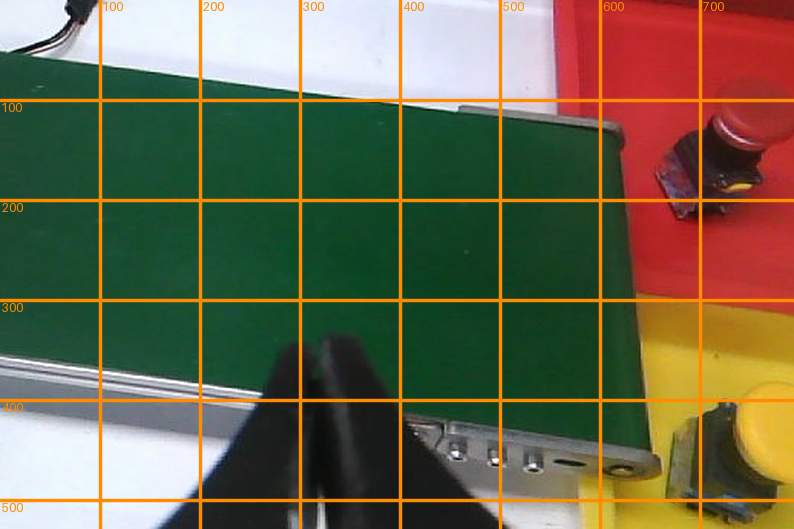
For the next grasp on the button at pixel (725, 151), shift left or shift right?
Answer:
right
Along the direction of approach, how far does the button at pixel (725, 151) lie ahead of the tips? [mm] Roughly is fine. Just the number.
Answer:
244
